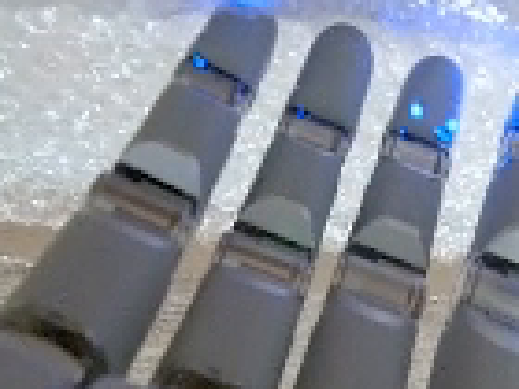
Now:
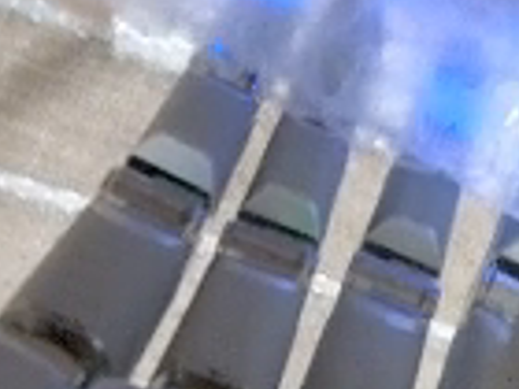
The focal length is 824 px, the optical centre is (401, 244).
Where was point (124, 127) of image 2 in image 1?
out of view
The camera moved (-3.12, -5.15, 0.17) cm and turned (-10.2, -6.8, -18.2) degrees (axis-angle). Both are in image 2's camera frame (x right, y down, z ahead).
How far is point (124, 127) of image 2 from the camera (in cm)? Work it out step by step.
Same point in image 1: out of view, so can't triangulate
Estimated depth ≈ 56.3 cm
